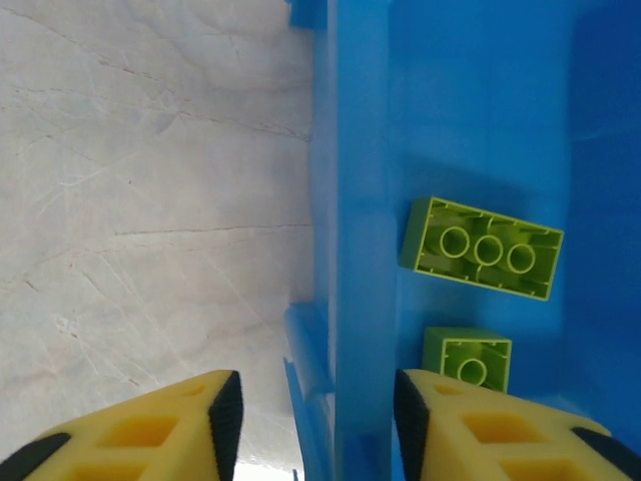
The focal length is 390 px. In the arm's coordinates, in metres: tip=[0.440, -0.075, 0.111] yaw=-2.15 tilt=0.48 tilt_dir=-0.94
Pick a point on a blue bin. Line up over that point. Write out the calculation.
Blue bin: pixel (356, 201)
Going straight down, the gripper lands at: (318, 390)
Offset right in the picture ≈ 0.003 m
Offset up in the picture ≈ 0.043 m
Picture right, in the arm's axes = (cos(yaw), sin(yaw)) = (cos(-2.15), sin(-2.15)) = (-0.547, -0.837)
Picture up, in the arm's axes = (-sin(yaw), cos(yaw)) = (0.837, -0.547)
Move = offset right × picture right + offset up × picture up = 0.003 × (-0.547, -0.837) + 0.043 × (0.837, -0.547) = (0.034, -0.026) m
New position = tip + move = (0.440, -0.075) + (0.034, -0.026) = (0.474, -0.101) m
Length of the move = √(0.034² + (-0.026)²) = 0.043 m
Lined up to begin with (within 0.02 m)? 0.043 ≥ 0.02, so no
